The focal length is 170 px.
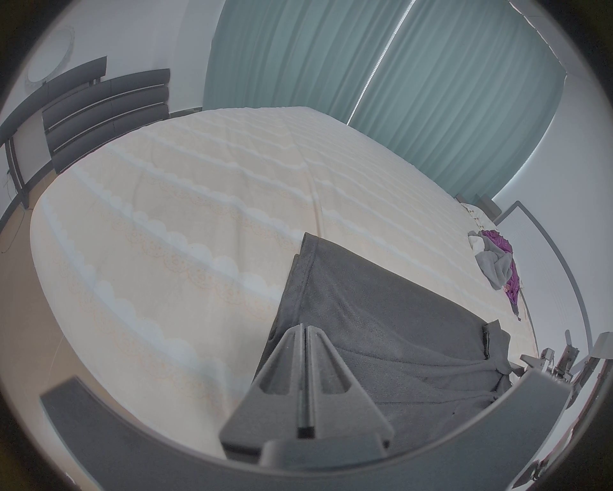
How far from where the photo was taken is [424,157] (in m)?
1.22

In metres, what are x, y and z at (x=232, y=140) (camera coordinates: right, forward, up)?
(-0.152, 0.289, 0.215)

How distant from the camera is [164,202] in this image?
0.499 ft

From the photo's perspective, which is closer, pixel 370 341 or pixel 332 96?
pixel 370 341

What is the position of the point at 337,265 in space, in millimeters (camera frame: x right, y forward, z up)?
(33, 169, -20)

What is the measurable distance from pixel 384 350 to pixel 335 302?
64 millimetres

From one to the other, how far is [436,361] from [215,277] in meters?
0.25

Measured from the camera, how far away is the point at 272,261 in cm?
16.2

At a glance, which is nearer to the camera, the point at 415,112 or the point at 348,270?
the point at 348,270

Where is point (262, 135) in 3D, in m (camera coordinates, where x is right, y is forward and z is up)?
(-0.106, 0.349, 0.266)

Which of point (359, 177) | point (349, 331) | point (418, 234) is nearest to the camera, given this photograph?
point (349, 331)

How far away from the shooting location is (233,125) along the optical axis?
34.2 centimetres

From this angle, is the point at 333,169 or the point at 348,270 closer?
the point at 348,270

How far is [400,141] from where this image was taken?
1.20 metres

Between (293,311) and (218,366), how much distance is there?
0.231ft

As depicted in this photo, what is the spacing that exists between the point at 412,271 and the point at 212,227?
28.9 cm

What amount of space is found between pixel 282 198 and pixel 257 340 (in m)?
0.18

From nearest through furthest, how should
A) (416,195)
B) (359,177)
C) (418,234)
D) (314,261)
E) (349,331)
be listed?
(349,331) → (314,261) → (418,234) → (359,177) → (416,195)

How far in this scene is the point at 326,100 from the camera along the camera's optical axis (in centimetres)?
114.4

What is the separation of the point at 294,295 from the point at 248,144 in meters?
0.32

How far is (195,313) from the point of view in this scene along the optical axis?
0.352 feet

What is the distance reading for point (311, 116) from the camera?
2.399 ft

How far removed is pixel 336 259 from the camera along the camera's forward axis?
0.17m
